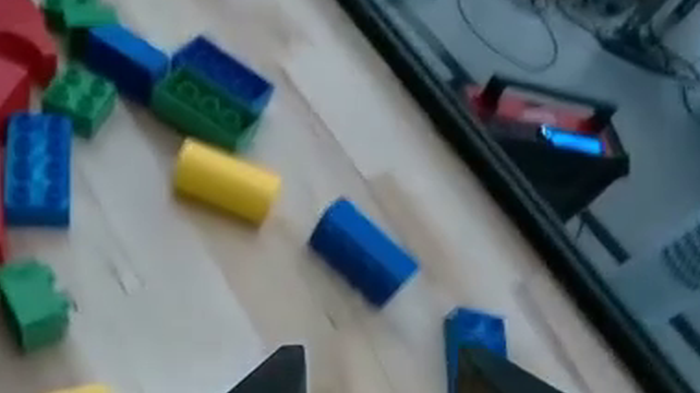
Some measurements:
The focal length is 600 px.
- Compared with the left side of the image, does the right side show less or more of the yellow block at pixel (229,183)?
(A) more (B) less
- B
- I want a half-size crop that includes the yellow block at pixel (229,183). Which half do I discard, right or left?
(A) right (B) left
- A
